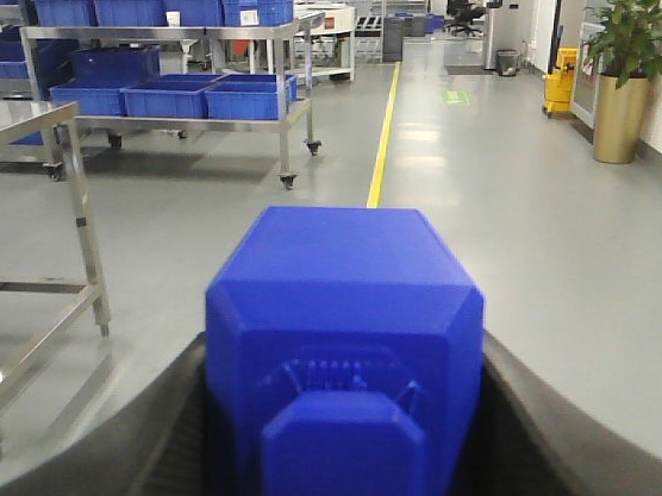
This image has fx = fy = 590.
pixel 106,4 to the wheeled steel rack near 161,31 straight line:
0.35 m.
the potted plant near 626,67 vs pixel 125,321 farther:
The potted plant near 626,67.
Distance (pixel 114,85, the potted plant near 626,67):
2.98 m.
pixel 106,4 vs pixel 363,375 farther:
Pixel 106,4.
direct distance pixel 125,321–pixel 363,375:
2.11 m.
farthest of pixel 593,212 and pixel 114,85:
Pixel 114,85.
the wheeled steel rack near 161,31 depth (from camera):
3.03 m.
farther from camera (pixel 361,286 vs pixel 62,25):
Pixel 62,25.
